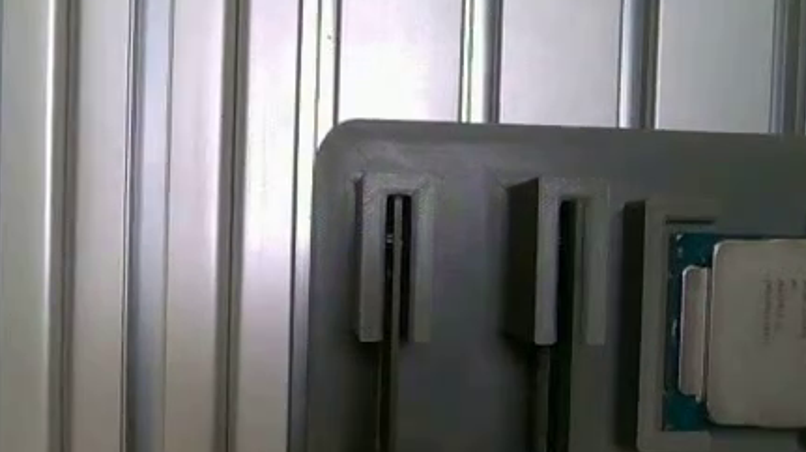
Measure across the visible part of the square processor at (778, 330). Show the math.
Real span ≈ 4.3 cm
Endpoints: (777, 425), (779, 237)
Span in the image = √((779 − 777)² + (425 − 237)²) = 188 px
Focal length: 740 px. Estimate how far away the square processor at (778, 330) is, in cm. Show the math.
Distance = focal length × real span / span in the image = 740 × 4.3 / 188 = 16.9 cm
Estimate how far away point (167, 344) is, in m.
0.18
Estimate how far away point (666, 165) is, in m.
0.17
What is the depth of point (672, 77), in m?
0.18
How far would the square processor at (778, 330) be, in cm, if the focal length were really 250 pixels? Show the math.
Distance = focal length × real span / span in the image = 250 × 4.3 / 188 = 5.7 cm
